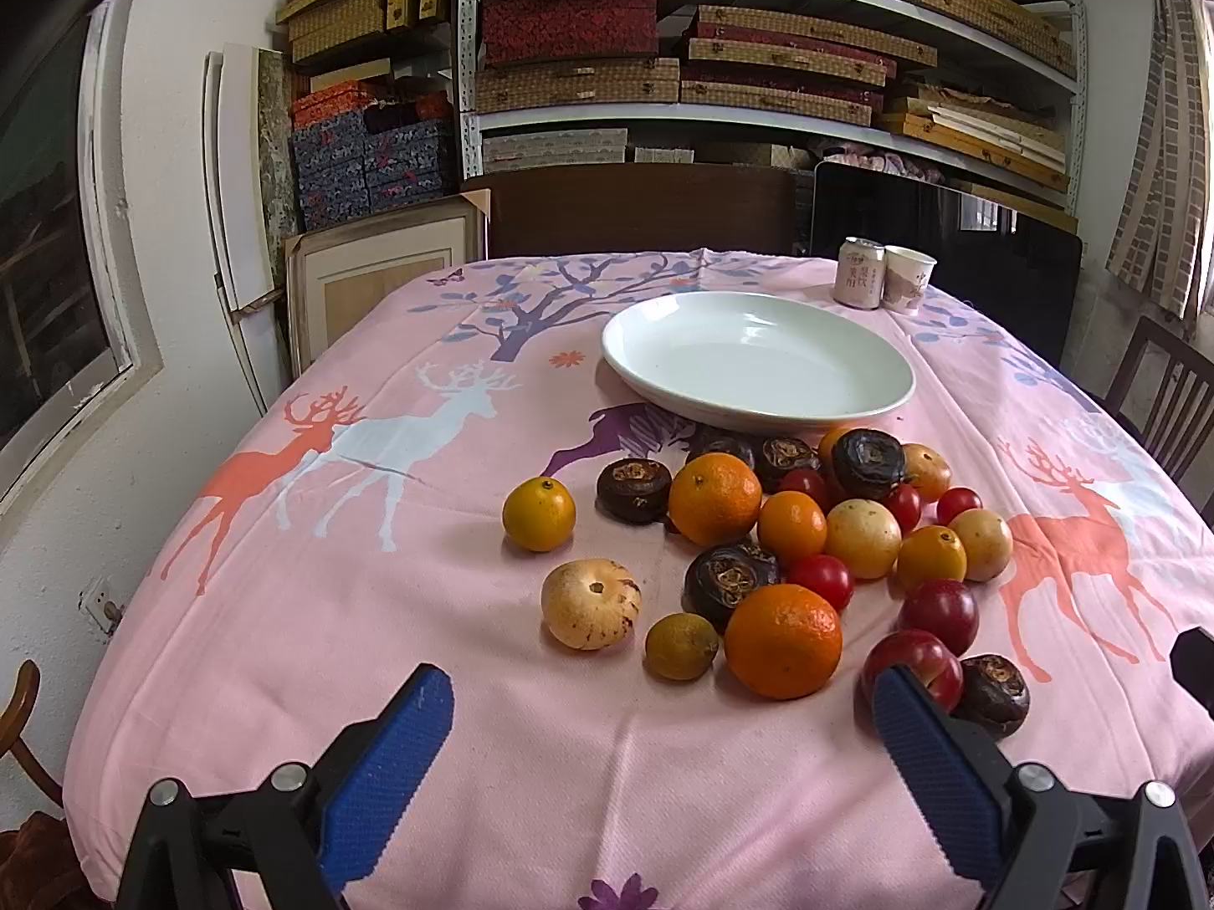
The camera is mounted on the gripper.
Question: If the speckled pale fruit seen at [591, 604] and the paper cup were swept leftward together in the camera's view, which of the speckled pale fruit seen at [591, 604] or the paper cup would be at the back, liable to be bumped from behind?
Answer: the paper cup

Question: Flicking between left and right images of a stereo camera here, which would appear to jump more: the brown wrinkled fruit seen at [994, 693] or the paper cup?
Answer: the brown wrinkled fruit

Question: With pixel x increasing to the right, is the image centre's x minus the paper cup's x-coordinate positive or negative?
Answer: negative

Question: Was the camera aimed too far right to have the brown wrinkled fruit seen at [994, 693] centred?
Answer: no

